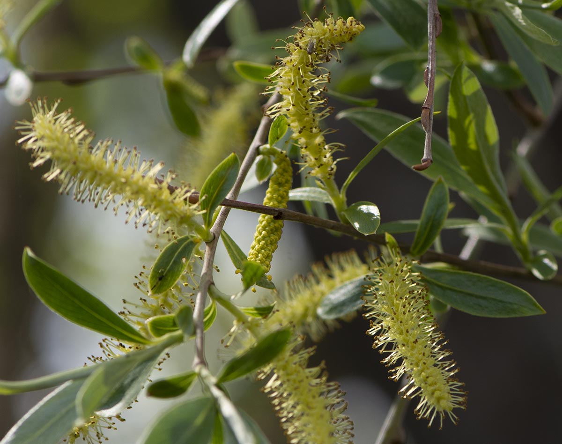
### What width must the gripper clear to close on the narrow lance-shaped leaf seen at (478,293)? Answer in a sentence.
The narrow lance-shaped leaf seen at (478,293) is approximately 0.8 cm in width.

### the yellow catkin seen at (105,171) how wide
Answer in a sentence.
The yellow catkin seen at (105,171) has a width of 1.1 cm.

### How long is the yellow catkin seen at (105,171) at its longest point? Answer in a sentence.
End to end, the yellow catkin seen at (105,171) spans about 3.6 cm.

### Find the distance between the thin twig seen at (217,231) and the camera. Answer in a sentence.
The camera sees the thin twig seen at (217,231) at a depth of 15.1 cm.

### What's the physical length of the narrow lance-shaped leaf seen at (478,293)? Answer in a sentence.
The estimate for the length of the narrow lance-shaped leaf seen at (478,293) is 2.6 cm.

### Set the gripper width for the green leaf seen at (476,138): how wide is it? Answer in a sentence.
In reality, the green leaf seen at (476,138) is 1.0 cm wide.

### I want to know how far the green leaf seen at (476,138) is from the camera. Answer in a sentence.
The estimated depth of the green leaf seen at (476,138) from the camera is 18.2 cm.

